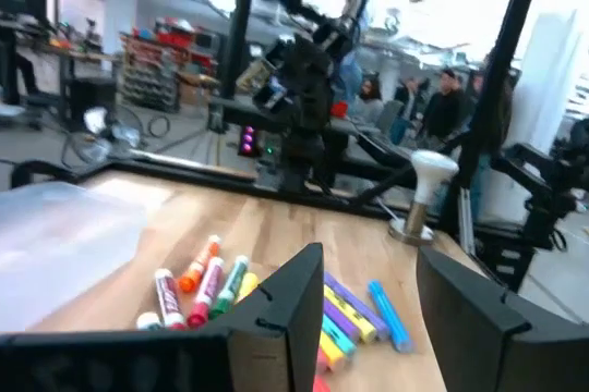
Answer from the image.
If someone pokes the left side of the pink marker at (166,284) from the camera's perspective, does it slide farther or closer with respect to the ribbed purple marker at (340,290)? Closer
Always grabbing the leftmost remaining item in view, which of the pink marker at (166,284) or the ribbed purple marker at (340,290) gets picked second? The ribbed purple marker
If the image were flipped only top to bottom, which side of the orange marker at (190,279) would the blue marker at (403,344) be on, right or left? Right
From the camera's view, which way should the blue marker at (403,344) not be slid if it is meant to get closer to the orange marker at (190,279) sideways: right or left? Right
